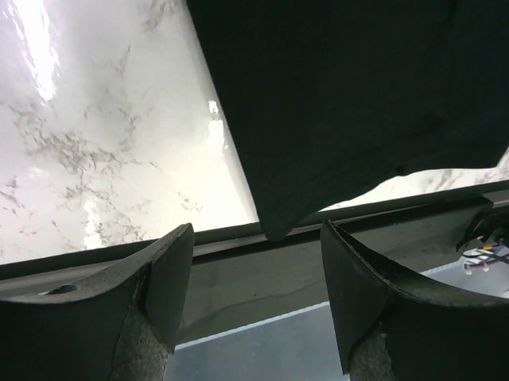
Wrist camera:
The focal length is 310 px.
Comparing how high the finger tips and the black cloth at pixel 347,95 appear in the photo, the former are lower.
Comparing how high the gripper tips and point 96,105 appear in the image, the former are lower.
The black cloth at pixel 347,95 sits 12.0 centimetres from the gripper's fingertips.
